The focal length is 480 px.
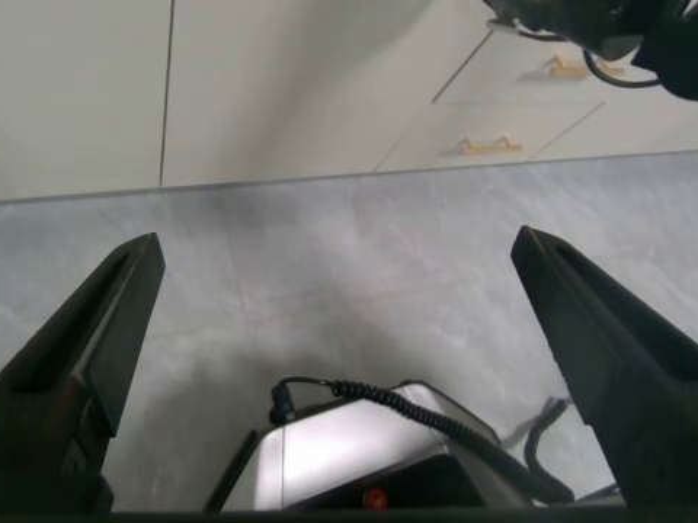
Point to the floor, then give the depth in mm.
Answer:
[322, 276], 919 mm

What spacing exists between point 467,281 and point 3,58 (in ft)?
2.972

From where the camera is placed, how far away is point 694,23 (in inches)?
11.66

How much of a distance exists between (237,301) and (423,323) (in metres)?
0.383

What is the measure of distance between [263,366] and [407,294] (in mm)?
341

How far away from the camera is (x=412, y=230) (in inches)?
41.26

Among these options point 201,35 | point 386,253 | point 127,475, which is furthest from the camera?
point 386,253

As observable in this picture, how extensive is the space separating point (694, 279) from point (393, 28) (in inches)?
50.51

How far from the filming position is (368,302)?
93.9cm

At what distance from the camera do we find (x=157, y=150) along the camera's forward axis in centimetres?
64.6

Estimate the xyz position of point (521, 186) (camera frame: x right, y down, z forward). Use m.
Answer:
(0.435, -0.190, 1.236)

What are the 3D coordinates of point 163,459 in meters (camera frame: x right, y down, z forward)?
(-0.291, 0.312, 0.698)

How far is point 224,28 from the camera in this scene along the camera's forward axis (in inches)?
18.98

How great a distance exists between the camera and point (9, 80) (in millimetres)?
447

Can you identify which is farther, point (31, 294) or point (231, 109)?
point (31, 294)

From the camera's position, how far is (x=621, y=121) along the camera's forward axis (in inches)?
41.20

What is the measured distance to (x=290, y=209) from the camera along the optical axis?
944mm

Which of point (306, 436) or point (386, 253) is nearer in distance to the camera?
point (306, 436)
